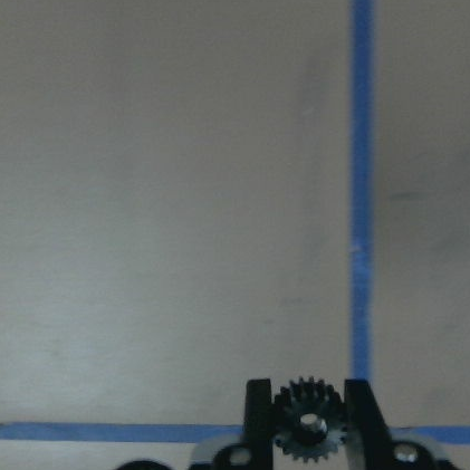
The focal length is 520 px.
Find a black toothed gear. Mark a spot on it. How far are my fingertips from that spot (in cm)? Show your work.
Where the fingertips would meet: at (307, 412), depth: about 16.0 cm
Black toothed gear: at (309, 406), depth: about 13.6 cm
Forward = object depth - fingertip depth = 13.6 - 16.0 = -2.4 cm
Right of the fingertips: about -0.1 cm
Down from the fingertips: about -1.0 cm
Total distance = sqrt(forward^2 + right^2 + down^2) = sqrt((-2.4)^2 + (-0.1)^2 + (-1.0)^2) = 2.6 cm
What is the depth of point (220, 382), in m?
0.256
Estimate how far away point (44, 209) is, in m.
0.243
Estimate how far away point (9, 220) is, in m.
0.244
